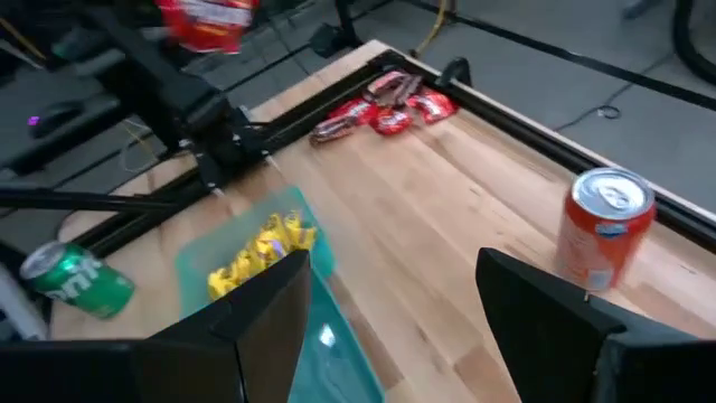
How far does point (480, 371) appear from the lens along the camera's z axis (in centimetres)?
35.0

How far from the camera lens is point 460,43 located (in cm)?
230.9

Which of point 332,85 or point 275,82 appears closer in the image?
point 332,85

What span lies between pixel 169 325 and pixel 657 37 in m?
2.443

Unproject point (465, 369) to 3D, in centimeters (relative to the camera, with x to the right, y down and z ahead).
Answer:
(9.9, 16.6, 35.4)

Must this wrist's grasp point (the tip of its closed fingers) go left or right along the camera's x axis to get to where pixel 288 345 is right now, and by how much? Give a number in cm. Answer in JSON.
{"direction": "left", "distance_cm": 2.8}

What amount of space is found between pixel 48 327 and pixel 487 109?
751mm

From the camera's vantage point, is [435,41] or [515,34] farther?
[435,41]

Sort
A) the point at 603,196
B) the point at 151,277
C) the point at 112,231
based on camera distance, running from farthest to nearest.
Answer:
the point at 112,231 → the point at 151,277 → the point at 603,196

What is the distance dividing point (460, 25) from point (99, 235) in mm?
2476

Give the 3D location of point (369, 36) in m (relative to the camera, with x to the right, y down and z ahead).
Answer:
(0.036, -1.234, 2.712)

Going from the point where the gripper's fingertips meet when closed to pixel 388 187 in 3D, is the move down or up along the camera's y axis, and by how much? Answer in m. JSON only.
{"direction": "up", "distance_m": 0.038}

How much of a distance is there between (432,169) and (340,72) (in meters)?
0.373

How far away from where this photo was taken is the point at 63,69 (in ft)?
3.774

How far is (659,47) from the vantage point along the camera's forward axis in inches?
70.57

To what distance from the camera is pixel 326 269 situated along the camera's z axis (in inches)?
17.86

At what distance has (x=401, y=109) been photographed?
628 mm

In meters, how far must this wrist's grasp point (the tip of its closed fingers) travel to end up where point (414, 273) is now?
0.337

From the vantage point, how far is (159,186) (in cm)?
70.1

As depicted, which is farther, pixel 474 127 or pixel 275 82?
pixel 275 82

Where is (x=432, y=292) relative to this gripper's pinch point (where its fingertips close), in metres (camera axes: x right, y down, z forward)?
(0.067, 0.086, 0.306)

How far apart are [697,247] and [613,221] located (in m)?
0.170

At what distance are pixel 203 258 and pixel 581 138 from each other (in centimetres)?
162.4

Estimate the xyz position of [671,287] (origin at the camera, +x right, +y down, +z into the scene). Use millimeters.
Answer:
(299, 84, 350)

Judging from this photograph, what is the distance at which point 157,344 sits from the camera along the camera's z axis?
4.0 cm

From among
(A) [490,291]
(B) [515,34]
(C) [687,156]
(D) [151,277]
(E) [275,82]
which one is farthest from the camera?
(E) [275,82]

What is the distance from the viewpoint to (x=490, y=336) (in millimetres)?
368
